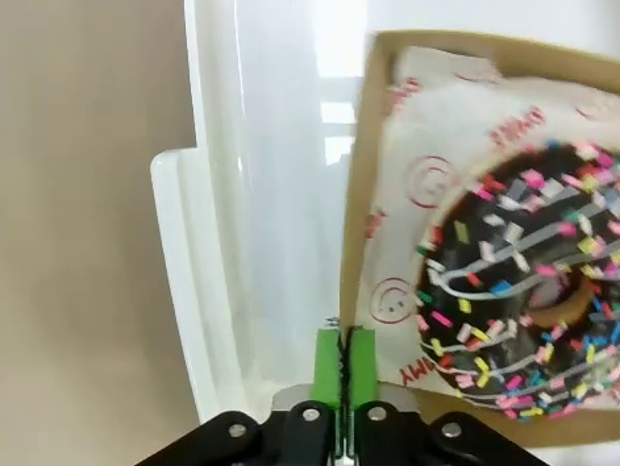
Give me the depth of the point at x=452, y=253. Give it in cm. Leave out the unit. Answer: 13.1
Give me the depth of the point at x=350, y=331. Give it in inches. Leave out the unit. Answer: 6.1
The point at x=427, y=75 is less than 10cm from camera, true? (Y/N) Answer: N
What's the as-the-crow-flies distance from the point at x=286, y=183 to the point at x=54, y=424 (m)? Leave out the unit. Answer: 0.191
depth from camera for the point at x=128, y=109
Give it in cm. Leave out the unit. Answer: 16.8
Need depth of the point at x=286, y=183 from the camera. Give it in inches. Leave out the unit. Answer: 6.3
